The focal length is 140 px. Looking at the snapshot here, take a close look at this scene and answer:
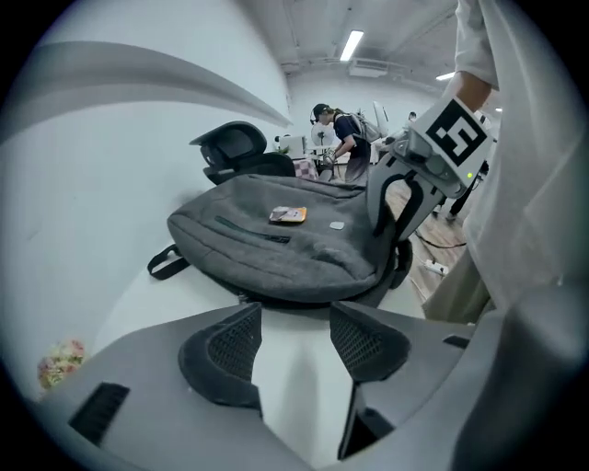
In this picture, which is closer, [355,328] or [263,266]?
[355,328]

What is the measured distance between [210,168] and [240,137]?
0.812 ft

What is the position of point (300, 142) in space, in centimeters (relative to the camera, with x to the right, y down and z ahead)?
(4.9, -103.0, 136.2)

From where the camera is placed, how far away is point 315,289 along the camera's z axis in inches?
5.07

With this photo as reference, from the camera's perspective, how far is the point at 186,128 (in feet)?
1.76

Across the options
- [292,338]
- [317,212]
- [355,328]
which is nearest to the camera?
[355,328]

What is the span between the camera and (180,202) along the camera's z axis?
571 millimetres

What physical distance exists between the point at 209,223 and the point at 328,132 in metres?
4.49

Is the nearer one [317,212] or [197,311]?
[197,311]

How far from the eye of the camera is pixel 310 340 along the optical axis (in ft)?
0.43

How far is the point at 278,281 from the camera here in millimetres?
141

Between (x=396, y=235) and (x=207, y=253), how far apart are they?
0.901 ft

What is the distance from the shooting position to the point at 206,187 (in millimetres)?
751

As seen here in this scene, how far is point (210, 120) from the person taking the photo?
71.0 cm

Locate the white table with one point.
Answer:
[286, 391]

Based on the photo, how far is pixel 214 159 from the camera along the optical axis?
44.2 cm

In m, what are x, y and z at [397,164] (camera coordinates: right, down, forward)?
(0.126, -0.089, 0.140)

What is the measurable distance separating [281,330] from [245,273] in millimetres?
80
